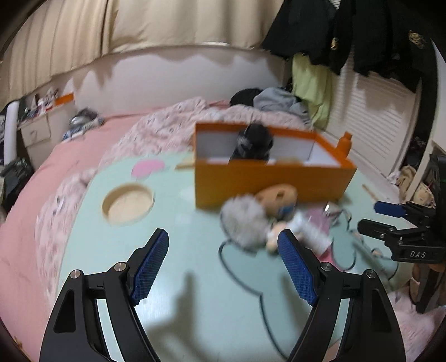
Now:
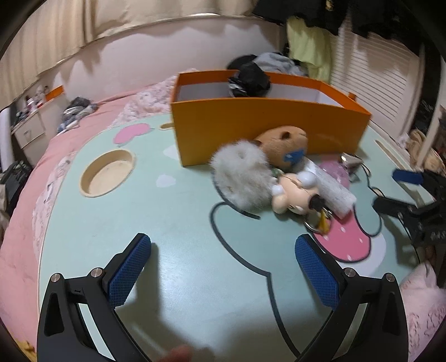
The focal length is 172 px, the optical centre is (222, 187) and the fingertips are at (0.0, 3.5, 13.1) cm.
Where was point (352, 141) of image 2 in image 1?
[337, 192]
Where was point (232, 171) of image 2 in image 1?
[238, 221]
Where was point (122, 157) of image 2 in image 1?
[140, 190]
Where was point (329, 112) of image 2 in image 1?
[318, 171]
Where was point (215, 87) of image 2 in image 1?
[226, 137]
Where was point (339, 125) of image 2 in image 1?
[326, 181]
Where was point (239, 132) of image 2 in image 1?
[245, 187]
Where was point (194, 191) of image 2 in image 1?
[206, 230]
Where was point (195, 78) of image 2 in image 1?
[211, 129]
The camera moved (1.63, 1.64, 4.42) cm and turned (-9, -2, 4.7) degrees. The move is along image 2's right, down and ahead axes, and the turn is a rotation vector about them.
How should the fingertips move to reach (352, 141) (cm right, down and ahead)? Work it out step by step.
Same point in image 1: (337, 192)
Lens distortion: too large to triangulate
Depth ≈ 17.3 cm
Right of the camera ≈ 17.2 cm
Down from the camera ≈ -6.1 cm
From the fingertips = (right, down, depth) − fingertips = (17.2, -6.1, 17.3) − (0.0, 3.5, 13.1) = (17.2, -9.6, 4.2) cm
Between the fingers? no
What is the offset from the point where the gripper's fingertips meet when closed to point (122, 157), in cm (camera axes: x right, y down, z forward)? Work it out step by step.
Same point in image 1: (140, 190)
Lens distortion: too large to triangulate
Depth ≈ 18.8 cm
Right of the camera ≈ -12.5 cm
Down from the camera ≈ -3.8 cm
From the fingertips = (right, down, depth) − fingertips = (-12.5, -3.8, 18.8) − (0.0, 3.5, 13.1) = (-12.5, -7.3, 5.7) cm
Between the fingers? no
